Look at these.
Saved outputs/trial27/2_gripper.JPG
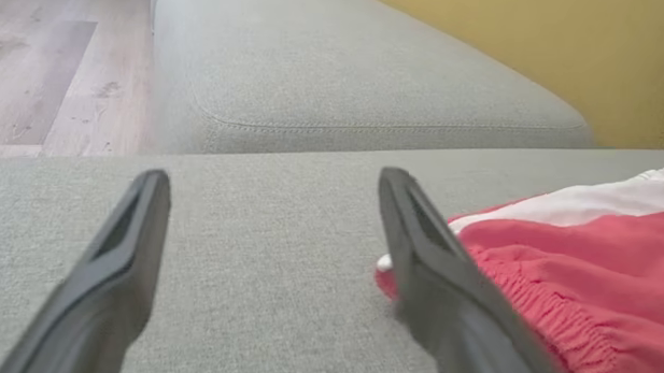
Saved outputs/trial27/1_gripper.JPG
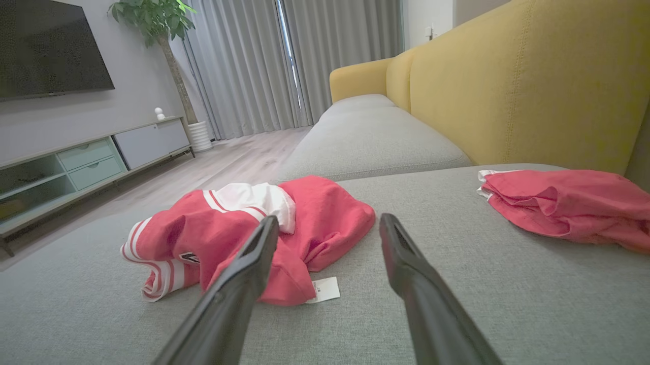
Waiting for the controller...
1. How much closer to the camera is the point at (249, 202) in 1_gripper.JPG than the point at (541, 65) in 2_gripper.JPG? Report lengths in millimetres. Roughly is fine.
605 millimetres.
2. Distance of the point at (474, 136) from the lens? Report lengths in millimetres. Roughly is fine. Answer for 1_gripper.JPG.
665 millimetres.
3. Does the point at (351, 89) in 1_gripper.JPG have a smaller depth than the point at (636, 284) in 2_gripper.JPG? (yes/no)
No.
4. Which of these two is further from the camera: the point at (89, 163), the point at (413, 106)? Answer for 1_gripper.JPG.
The point at (89, 163).
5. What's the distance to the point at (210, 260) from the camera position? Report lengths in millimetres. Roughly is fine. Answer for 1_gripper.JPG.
236 millimetres.
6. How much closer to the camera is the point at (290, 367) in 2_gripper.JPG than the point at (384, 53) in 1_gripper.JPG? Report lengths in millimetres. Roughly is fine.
3025 millimetres.
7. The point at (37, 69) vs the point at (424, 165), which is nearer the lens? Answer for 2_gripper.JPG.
The point at (424, 165).
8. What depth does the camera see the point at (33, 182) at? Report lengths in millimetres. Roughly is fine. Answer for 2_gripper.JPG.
320 millimetres.
